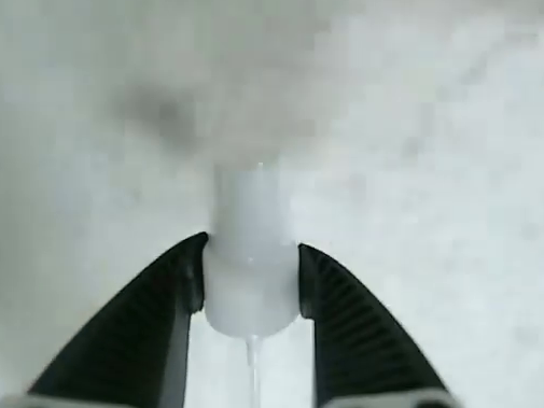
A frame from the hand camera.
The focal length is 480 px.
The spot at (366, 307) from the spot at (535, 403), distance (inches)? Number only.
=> 4.5
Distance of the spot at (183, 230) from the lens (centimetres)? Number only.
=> 15.0
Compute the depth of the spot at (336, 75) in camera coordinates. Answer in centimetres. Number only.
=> 12.9
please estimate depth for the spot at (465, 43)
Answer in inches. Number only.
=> 4.9
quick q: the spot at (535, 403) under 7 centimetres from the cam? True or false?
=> false
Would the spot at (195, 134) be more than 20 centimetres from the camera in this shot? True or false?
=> false
